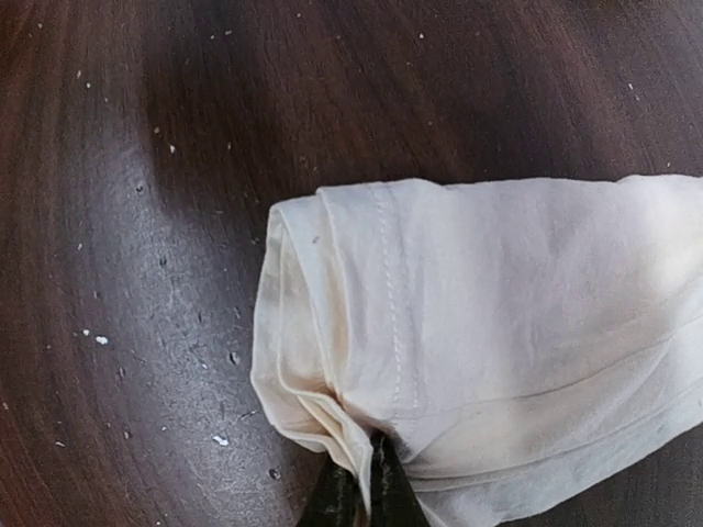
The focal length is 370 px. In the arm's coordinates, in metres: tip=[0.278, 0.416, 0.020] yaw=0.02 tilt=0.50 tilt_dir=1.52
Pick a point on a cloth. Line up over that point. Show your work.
Cloth: at (509, 324)
Going straight down, the gripper lands at: (363, 460)
Error right in the image ≈ 0.040 m
Error up in the image ≈ 0.036 m
Image right, in the arm's axes = (cos(yaw), sin(yaw)) = (cos(0.02), sin(0.02)) = (1.000, 0.020)
Image up, in the arm's axes = (-sin(yaw), cos(yaw)) = (-0.020, 1.000)
Move = error right × image right + error up × image up = 0.040 × (1.000, 0.020) + 0.036 × (-0.020, 1.000) = (0.039, 0.037) m
Target = tip + move = (0.278, 0.416) + (0.039, 0.037) = (0.317, 0.453) m
Distance to move = √(0.039² + 0.037²) = 0.054 m
Already lined up (within 0.02 m)? 0.054 ≥ 0.02, so no
